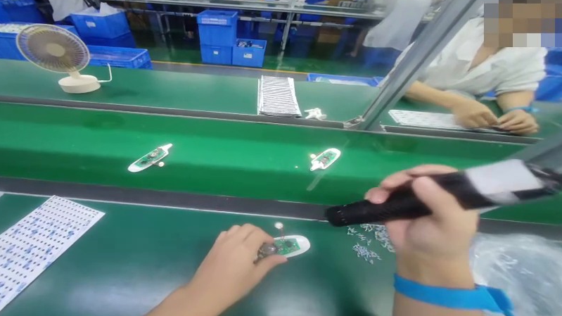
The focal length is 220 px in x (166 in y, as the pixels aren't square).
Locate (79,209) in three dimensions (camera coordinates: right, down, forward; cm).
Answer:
(-35.2, 12.1, 33.0)

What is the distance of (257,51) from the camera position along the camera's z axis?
2704mm

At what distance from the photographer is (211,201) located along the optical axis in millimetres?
388

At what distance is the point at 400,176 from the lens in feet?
0.807

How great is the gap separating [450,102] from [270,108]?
575mm

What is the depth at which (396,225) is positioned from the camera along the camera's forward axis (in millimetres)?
266

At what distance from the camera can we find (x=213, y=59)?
280.7 centimetres

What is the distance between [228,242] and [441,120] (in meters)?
0.804

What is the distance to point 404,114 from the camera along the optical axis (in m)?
0.773

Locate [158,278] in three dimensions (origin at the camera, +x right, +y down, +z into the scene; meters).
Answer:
(-0.174, 0.226, 0.291)

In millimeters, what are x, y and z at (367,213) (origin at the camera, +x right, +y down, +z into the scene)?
(99, 88, 284)

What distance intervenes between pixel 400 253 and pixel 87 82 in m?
0.954

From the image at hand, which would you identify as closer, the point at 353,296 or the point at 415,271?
the point at 415,271

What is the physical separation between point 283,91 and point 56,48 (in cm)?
67.8

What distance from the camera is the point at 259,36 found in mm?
3974

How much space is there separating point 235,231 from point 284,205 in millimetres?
120

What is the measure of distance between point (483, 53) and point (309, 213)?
3.212ft

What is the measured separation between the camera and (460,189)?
8.36 inches

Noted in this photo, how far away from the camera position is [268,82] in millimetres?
774

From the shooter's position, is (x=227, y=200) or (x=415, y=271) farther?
(x=227, y=200)
